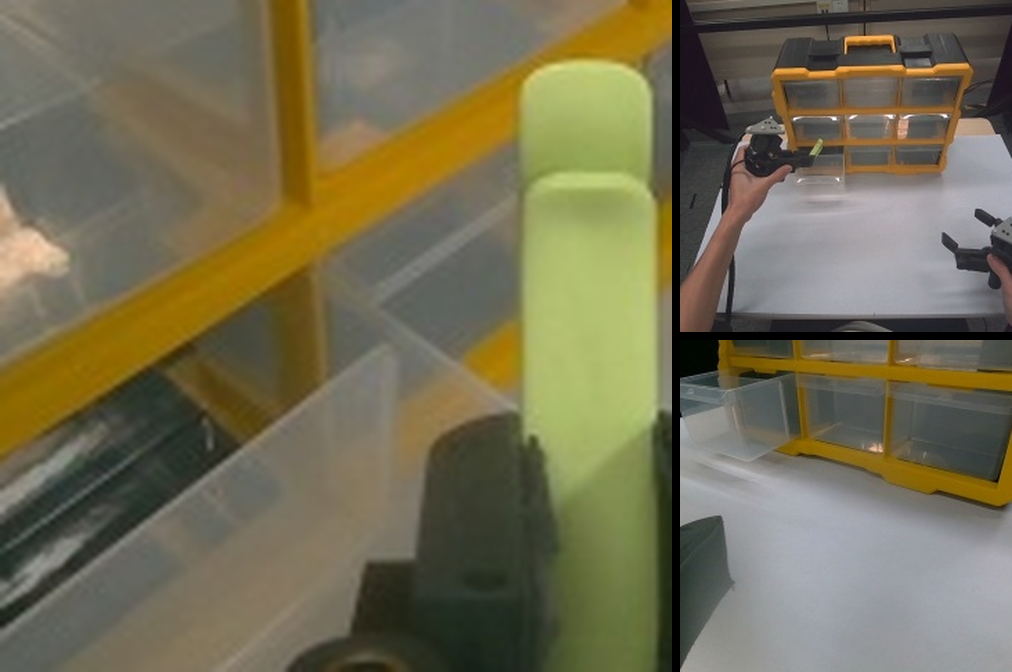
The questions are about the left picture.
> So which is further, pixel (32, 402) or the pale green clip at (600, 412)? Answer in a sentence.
That would be pixel (32, 402).
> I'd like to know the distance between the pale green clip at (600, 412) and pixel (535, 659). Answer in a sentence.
It's about 0.022 metres.
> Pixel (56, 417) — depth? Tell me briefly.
Estimated at 0.204 metres.
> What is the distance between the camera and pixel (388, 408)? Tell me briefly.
0.242 metres.
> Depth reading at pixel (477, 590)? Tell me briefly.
0.074 metres or so.
